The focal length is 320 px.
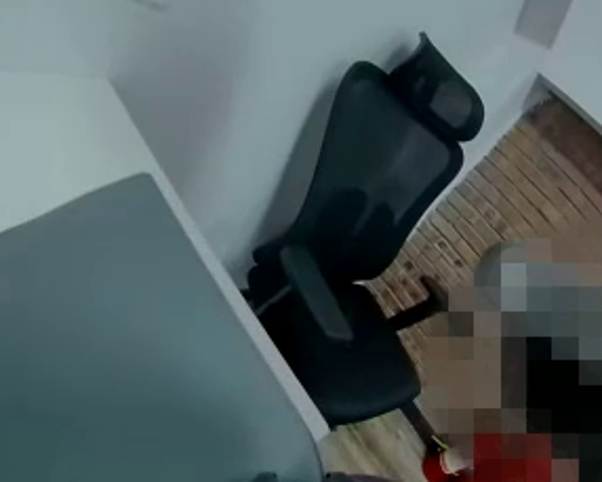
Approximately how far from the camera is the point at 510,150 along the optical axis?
1142 mm

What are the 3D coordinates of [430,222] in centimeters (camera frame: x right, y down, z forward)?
(55.4, -9.6, 134.3)

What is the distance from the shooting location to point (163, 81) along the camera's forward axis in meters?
0.530

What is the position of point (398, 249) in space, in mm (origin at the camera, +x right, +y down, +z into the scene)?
(329, 21, 1058)

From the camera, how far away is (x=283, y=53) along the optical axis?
63.2 cm

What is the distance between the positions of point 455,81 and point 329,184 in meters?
0.457

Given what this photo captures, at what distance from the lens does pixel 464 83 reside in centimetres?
83.5

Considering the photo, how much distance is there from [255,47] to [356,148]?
335 millimetres

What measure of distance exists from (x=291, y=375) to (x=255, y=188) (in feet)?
2.300

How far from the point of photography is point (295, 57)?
2.150ft

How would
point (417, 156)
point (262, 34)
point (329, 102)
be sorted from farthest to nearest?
point (417, 156), point (329, 102), point (262, 34)

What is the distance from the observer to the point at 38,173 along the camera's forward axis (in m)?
0.250

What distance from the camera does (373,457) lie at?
3.819 ft

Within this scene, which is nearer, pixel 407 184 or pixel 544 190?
pixel 407 184

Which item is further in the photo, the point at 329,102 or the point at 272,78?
the point at 329,102

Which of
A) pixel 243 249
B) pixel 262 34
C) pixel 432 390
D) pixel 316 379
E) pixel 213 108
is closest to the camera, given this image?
pixel 262 34

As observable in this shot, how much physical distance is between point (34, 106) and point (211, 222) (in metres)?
0.575

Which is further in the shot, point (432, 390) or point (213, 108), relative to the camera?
point (432, 390)

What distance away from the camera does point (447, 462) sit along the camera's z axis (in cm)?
109.2

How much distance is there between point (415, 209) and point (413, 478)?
1196 millimetres

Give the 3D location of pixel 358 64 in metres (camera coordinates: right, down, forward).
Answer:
(0.126, -0.397, 0.695)

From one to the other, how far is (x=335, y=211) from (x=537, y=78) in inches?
35.72

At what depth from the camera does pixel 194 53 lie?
0.530 meters
